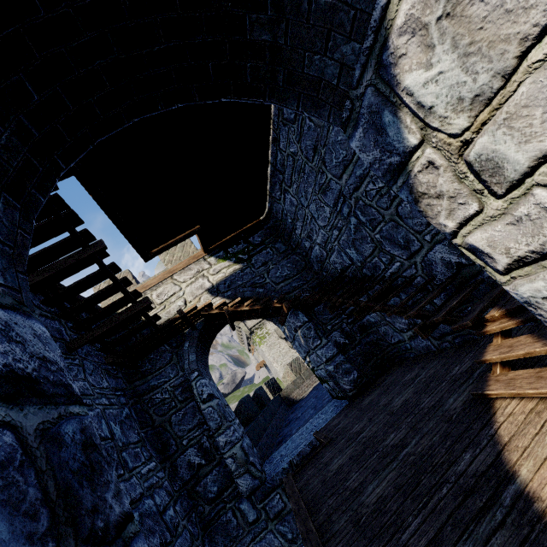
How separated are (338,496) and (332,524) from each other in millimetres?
461

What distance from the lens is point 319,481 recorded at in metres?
4.22

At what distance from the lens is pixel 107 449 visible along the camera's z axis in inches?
179

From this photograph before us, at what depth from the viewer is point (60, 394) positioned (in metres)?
1.45

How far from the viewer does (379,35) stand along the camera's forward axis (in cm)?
185

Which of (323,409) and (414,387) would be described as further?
(323,409)

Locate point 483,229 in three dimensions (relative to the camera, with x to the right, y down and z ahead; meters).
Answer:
(1.52, -0.32, 1.99)

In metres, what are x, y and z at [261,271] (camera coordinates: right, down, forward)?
(-0.36, -0.07, 8.48)

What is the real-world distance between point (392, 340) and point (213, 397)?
15.6 ft

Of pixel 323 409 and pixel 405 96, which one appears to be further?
pixel 323 409

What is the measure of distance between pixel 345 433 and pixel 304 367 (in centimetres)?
1389

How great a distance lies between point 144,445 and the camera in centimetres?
580

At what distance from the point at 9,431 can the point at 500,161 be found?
9.18 feet

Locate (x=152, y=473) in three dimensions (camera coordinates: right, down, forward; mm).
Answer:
(-2394, 3967, 5414)

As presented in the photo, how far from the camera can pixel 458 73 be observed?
1.61 m

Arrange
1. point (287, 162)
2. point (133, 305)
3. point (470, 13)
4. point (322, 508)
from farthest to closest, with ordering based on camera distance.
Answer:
point (287, 162) → point (133, 305) → point (322, 508) → point (470, 13)

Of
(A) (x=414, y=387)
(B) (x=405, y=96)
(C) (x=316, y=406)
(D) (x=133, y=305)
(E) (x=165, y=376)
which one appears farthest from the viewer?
(C) (x=316, y=406)

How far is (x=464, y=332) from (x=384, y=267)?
1802 mm

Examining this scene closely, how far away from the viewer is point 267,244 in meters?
8.90

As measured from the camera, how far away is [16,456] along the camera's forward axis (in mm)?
1007

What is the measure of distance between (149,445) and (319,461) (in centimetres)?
374

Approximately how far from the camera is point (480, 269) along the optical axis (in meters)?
3.96
